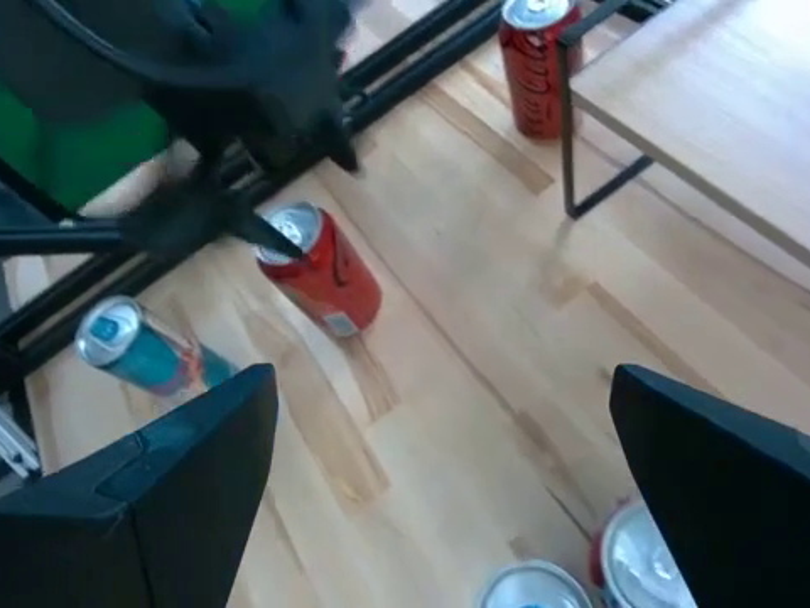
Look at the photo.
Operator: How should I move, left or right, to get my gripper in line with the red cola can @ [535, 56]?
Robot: That's right.
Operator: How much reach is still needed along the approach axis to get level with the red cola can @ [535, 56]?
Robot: Close to 375 millimetres.
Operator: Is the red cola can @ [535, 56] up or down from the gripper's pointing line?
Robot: You'd move up.
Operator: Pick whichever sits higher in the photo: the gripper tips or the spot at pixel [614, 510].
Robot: The gripper tips are higher in the photo.
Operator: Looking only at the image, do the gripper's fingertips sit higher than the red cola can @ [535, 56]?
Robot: No.
